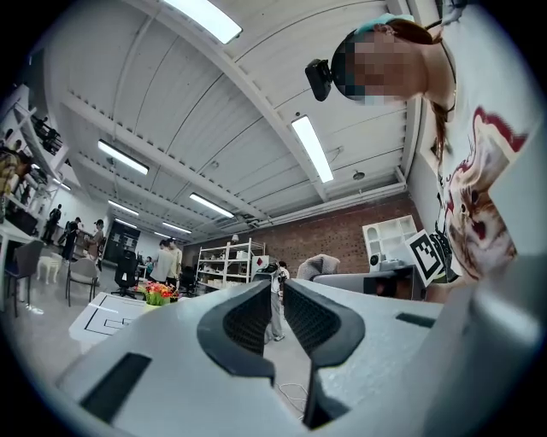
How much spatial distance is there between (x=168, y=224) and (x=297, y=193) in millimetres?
4914

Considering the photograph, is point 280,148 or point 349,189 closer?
point 280,148

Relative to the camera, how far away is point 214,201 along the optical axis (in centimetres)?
355.8

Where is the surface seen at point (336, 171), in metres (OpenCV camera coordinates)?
(1.240, -0.913, 2.398)

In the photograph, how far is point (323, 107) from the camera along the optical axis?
1.34m

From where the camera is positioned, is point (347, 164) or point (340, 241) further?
point (340, 241)

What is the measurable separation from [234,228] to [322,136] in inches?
158.08

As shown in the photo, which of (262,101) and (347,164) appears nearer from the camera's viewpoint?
(262,101)

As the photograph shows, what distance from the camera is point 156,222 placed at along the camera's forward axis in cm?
456.6

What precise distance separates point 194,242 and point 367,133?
733.3 cm

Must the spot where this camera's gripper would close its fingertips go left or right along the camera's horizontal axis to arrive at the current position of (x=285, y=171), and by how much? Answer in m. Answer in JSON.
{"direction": "right", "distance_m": 0.192}

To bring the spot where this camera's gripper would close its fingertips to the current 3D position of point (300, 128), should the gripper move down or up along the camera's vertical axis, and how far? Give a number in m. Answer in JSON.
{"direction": "up", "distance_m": 1.092}

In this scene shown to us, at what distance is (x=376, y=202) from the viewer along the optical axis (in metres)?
2.54

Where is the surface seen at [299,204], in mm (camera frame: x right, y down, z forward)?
(693, -354, 3603)

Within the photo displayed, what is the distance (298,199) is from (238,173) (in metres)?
1.66

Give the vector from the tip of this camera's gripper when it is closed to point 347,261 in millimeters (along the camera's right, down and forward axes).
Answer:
(1570, 927, 2413)

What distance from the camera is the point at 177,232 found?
5.18 meters

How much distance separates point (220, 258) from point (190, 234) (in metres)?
2.42

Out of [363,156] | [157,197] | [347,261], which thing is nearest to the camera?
[363,156]

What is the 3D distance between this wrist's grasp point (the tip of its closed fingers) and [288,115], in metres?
2.00

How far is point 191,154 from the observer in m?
2.03

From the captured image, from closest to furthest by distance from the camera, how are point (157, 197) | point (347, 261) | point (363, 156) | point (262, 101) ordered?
point (262, 101), point (363, 156), point (347, 261), point (157, 197)

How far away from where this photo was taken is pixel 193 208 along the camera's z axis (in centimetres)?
395.1

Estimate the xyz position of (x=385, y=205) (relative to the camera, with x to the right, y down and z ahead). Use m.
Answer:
(2.504, -0.263, 2.390)

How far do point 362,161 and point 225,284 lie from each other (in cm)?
461.3

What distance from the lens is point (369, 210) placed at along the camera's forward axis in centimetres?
259.1

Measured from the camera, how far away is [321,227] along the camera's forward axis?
123.75 inches
